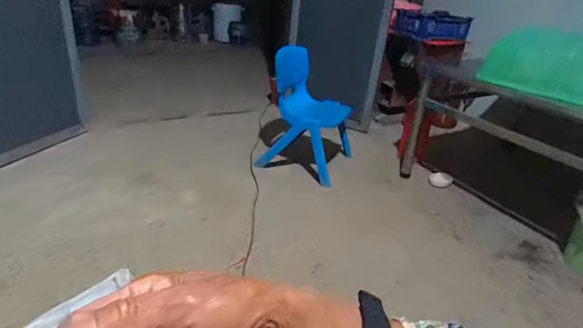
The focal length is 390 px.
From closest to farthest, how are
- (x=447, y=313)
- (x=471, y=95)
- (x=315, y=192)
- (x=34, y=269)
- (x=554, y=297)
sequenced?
(x=34, y=269) < (x=554, y=297) < (x=447, y=313) < (x=315, y=192) < (x=471, y=95)

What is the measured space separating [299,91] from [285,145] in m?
0.29

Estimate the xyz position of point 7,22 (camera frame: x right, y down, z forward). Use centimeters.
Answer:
(-110.8, -55.2, 151.1)

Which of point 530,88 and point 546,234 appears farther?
point 546,234

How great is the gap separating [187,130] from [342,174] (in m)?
0.97

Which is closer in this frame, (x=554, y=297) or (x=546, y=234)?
(x=554, y=297)

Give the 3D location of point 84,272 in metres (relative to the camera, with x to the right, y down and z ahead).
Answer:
(-0.623, 0.327, 1.167)

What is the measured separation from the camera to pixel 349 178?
208.3 cm

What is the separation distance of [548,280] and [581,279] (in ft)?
0.33

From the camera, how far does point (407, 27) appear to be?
7.656 feet

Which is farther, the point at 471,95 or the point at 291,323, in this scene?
the point at 471,95

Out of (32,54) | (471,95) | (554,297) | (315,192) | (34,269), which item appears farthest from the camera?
(471,95)

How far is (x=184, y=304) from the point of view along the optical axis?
0.690 feet

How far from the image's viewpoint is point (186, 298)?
21.3cm

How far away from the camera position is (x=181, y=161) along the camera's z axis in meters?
2.23

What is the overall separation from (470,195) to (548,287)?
0.59 metres

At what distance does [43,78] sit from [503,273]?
1.99 metres

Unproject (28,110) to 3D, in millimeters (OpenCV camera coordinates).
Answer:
(-1121, -230, 1655)

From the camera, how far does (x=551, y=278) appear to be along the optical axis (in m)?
1.30

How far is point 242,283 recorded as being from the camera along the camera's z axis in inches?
9.34

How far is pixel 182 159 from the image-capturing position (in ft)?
7.35

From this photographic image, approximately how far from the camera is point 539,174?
1444 mm

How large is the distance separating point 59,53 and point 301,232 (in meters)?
1.40
